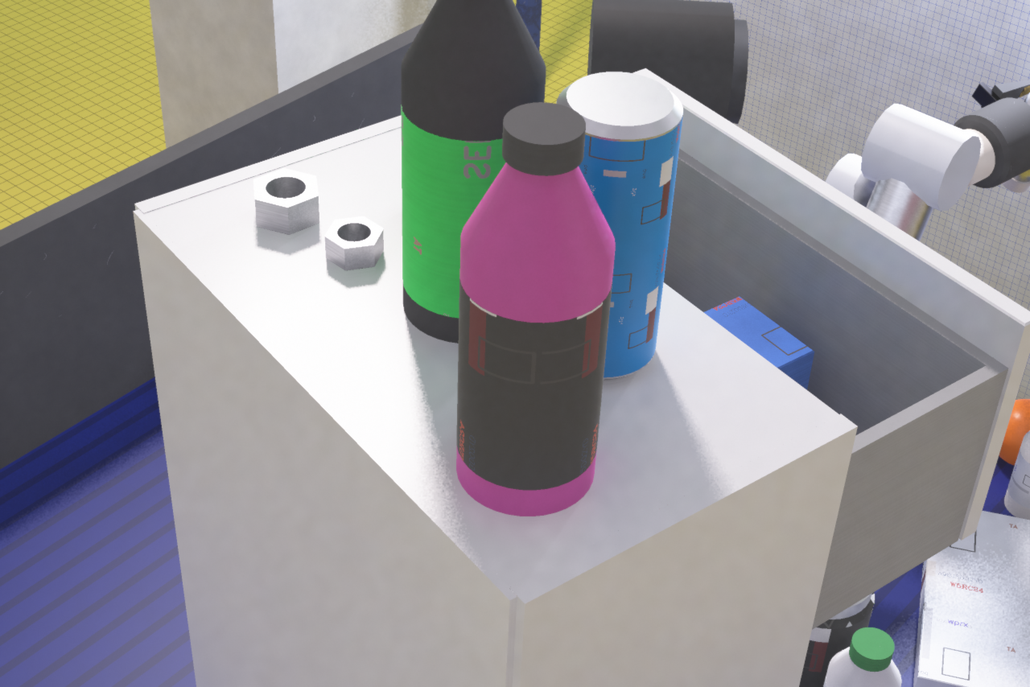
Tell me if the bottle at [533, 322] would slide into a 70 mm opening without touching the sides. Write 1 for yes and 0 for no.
1
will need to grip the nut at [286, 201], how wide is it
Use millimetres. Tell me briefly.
31 mm
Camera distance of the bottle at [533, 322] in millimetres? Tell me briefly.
597 mm.
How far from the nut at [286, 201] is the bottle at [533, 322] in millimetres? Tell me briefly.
It's about 250 mm.
